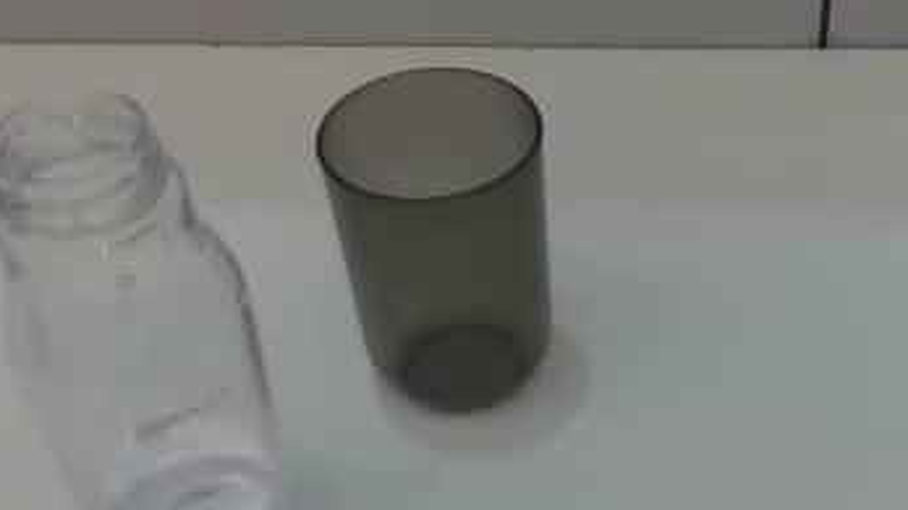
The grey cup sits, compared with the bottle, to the right in the photo.
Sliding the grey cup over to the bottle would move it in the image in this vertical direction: down.
